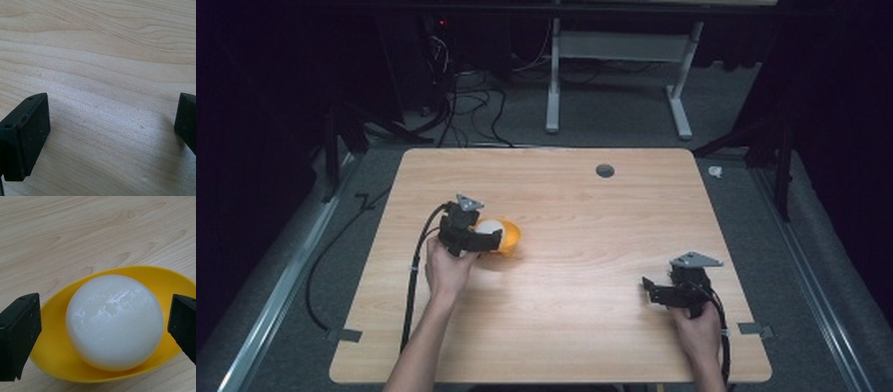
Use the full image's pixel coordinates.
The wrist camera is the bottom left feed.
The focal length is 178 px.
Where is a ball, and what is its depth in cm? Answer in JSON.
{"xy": [114, 321], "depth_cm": 11.0}
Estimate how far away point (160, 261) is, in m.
0.208
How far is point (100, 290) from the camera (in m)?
0.121
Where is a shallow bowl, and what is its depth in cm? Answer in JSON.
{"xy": [175, 283], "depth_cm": 13.8}
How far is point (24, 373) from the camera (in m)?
0.158
